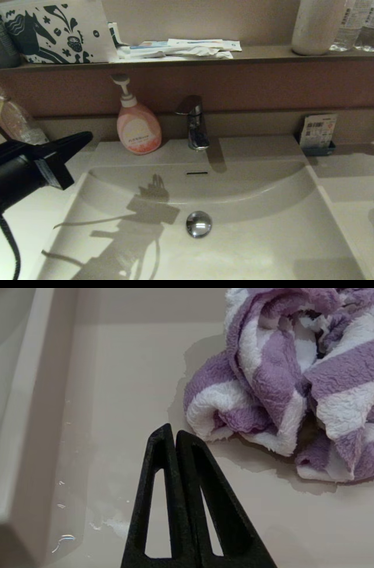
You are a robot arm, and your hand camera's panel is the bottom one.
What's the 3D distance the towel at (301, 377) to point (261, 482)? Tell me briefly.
It comes to 3 in.
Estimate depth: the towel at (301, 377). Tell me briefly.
The camera is 9 in from the towel at (301, 377).
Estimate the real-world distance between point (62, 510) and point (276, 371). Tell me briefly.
roughly 6 in
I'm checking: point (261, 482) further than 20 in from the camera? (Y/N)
N
